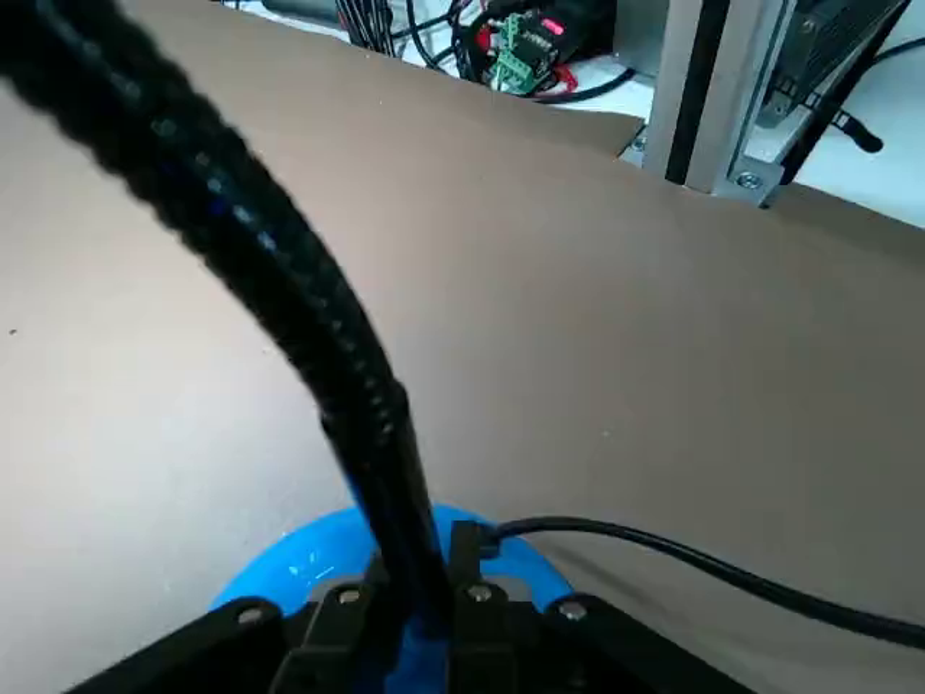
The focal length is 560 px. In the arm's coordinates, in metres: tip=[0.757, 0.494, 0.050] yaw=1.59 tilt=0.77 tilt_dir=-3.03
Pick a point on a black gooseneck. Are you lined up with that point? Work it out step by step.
Black gooseneck: pixel (288, 288)
Where the gripper would land if lowered straight down: (450, 584)
Offset right in the picture ≈ 0.004 m
Offset up in the picture ≈ -0.014 m, ignoring height (the point only appears above the landing spot because of the viewpoint)
Picture right, in the arm's axes = (cos(yaw), sin(yaw)) = (cos(1.59), sin(1.59)) = (-0.019, 1.000)
Picture up, in the arm's axes = (-sin(yaw), cos(yaw)) = (-1.000, -0.019)
Move = offset right × picture right + offset up × picture up = 0.004 × (-0.019, 1.000) + (-0.014) × (-1.000, -0.019) = (0.014, 0.004) m
Target = tip + move = (0.757, 0.494) + (0.014, 0.004) = (0.771, 0.498) m
Length of the move = √(0.014² + 0.004²) = 0.015 m
Lined up (within 0.02 m)? 0.015 < 0.02, so yes
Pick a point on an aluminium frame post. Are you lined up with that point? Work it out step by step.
Aluminium frame post: pixel (707, 88)
Where the gripper would land if lowered straight down: (450, 584)
Offset right in the picture ≈ 0.115 m
Offset up in the picture ≈ 0.180 m
Picture right, in the arm's axes = (cos(yaw), sin(yaw)) = (cos(1.59), sin(1.59)) = (-0.019, 1.000)
Picture up, in the arm's axes = (-sin(yaw), cos(yaw)) = (-1.000, -0.019)
Move = offset right × picture right + offset up × picture up = 0.115 × (-0.019, 1.000) + 0.180 × (-1.000, -0.019) = (-0.182, 0.112) m
Target = tip + move = (0.757, 0.494) + (-0.182, 0.112) = (0.575, 0.606) m
Length of the move = √((-0.182)² + 0.112²) = 0.214 m
Lined up (within 0.02 m)? 0.214 ≥ 0.02, so no
